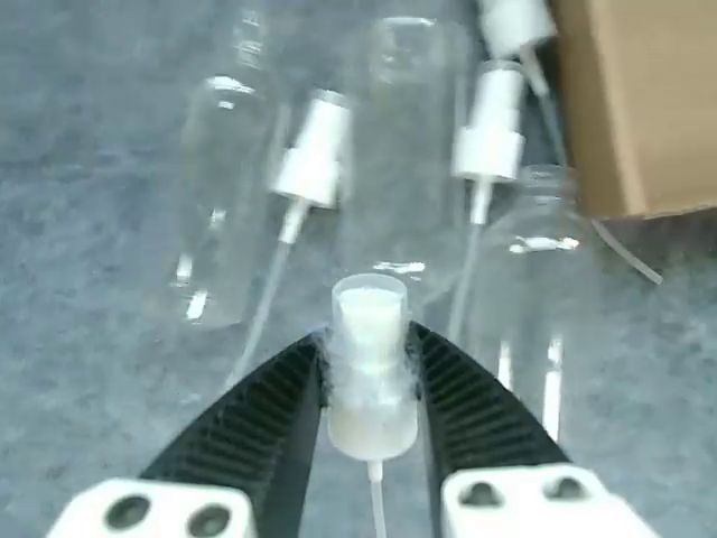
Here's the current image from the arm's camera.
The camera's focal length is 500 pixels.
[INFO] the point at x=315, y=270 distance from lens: 0.207 metres
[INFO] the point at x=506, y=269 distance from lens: 0.203 metres
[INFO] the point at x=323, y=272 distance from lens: 0.207 metres
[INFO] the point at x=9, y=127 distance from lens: 0.210 metres
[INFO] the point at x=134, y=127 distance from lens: 0.207 metres
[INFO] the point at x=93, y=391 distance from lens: 0.217 metres
